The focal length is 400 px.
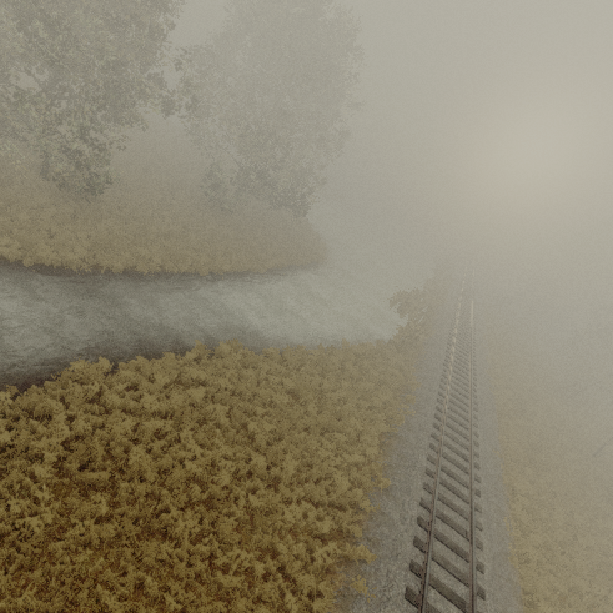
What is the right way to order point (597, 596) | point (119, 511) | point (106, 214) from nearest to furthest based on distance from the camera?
point (119, 511) → point (597, 596) → point (106, 214)

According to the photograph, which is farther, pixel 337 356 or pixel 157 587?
pixel 337 356

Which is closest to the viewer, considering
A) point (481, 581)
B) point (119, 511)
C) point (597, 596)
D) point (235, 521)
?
point (119, 511)

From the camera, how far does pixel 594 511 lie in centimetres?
2084

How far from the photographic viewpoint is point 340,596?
9996mm

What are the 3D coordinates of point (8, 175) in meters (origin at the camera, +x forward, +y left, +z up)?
(21.11, 16.27, 7.09)

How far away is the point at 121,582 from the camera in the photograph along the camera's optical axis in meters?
8.06

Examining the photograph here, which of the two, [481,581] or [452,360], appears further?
[452,360]

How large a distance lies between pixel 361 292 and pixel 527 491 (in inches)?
800

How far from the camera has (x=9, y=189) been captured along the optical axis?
1979 cm

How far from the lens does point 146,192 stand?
2962cm

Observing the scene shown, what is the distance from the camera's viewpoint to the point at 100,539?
853 cm

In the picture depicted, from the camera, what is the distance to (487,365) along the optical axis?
33.3 m

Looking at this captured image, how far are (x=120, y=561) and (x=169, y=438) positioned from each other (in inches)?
152

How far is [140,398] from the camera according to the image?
506 inches

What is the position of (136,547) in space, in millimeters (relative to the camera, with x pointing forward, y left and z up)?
(8753, 4017, -5704)

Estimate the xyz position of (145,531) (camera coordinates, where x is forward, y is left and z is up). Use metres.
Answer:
(9.29, 4.03, -5.62)

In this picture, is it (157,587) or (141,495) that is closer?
(157,587)
